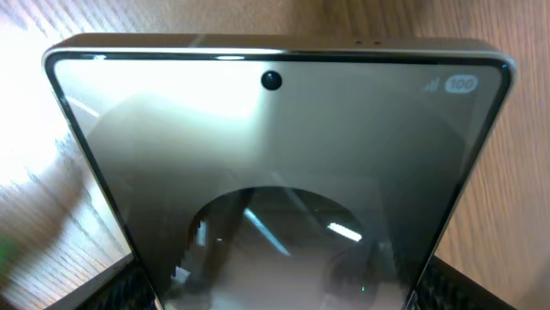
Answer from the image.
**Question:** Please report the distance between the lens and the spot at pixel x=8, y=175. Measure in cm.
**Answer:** about 24.2 centimetres

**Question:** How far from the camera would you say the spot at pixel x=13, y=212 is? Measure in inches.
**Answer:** about 10.0 inches

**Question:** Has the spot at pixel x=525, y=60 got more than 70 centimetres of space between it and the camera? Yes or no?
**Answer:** no

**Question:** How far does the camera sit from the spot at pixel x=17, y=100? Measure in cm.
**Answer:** about 22.2 centimetres

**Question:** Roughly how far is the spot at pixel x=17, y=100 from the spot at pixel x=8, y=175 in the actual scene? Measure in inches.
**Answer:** about 2.4 inches

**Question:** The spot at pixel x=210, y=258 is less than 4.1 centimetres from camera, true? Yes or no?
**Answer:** no

